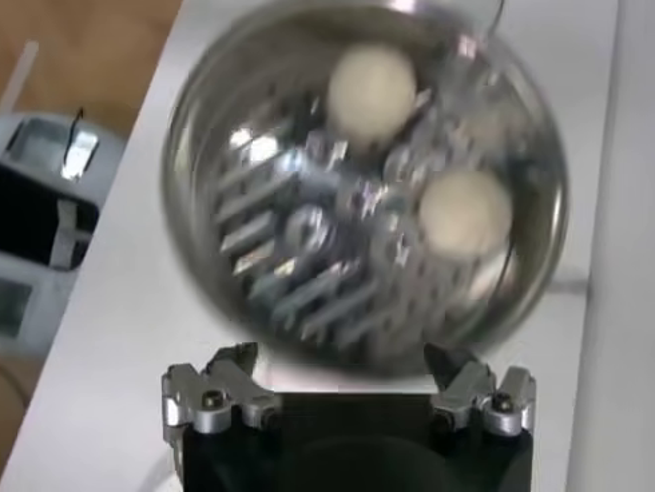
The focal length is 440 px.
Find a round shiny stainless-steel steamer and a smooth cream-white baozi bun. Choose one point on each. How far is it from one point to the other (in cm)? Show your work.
Round shiny stainless-steel steamer: at (300, 239), depth ≈ 37.4 cm
Smooth cream-white baozi bun: at (372, 84), depth ≈ 35.7 cm
Difference across the image ≈ 13.8 cm
Depth difference = 37.4 - 35.7 = 1.7 cm
Straight-line distance = √(difference across the image² + depth difference²) = √(13.8² + 1.7²) = 13.9 cm
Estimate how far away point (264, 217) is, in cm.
37.4
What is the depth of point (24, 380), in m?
1.159
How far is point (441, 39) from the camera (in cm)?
36.1
